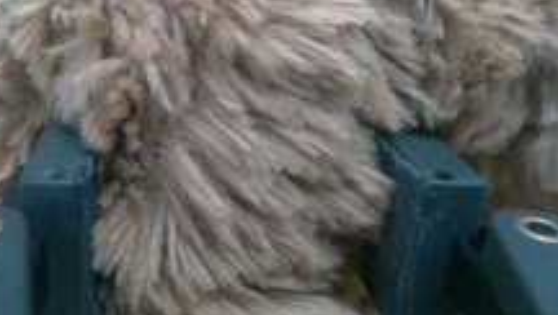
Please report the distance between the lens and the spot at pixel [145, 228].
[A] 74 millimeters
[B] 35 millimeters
A
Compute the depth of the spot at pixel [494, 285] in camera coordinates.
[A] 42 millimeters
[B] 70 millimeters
B
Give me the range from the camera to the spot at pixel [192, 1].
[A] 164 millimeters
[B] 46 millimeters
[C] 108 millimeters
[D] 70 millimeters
D
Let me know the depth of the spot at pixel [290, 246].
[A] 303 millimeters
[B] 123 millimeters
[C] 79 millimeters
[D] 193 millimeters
C
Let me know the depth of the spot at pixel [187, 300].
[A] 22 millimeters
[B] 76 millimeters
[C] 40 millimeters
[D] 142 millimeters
B
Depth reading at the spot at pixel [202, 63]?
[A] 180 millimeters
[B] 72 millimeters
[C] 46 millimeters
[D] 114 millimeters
B
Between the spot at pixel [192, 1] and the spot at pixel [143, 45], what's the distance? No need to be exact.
9 millimeters
